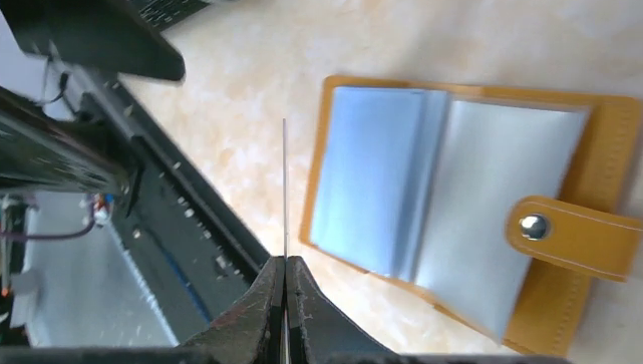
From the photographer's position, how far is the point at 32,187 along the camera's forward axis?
5.47 inches

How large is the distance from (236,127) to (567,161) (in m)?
0.23

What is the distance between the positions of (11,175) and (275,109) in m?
0.18

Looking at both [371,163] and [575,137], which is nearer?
[575,137]

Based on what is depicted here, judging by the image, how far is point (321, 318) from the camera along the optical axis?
3.51 inches

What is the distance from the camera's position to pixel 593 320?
0.17 m

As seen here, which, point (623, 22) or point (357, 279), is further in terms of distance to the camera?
point (357, 279)

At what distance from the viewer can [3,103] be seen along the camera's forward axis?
119 millimetres

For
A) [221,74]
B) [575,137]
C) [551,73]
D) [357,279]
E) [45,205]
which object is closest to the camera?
[575,137]

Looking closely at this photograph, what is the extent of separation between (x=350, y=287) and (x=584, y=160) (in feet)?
0.46

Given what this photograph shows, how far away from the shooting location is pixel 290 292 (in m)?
0.11

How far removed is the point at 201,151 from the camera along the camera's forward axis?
36.9cm

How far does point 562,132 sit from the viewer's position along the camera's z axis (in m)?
0.16

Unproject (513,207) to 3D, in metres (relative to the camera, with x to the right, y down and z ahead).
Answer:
(0.073, 0.010, 0.169)

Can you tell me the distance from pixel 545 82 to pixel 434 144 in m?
0.05

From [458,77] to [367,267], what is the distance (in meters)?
0.10

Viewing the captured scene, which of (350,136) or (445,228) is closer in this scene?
(445,228)

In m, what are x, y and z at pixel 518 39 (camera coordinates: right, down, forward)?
(0.083, -0.060, 0.190)

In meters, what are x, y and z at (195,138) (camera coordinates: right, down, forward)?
(-0.111, -0.037, 0.376)

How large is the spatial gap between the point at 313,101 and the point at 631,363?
203 mm

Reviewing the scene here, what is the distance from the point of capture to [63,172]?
0.14 m

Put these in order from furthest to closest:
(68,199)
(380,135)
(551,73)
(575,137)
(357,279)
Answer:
(68,199) > (357,279) > (380,135) > (551,73) > (575,137)

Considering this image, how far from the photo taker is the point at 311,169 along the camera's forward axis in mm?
269
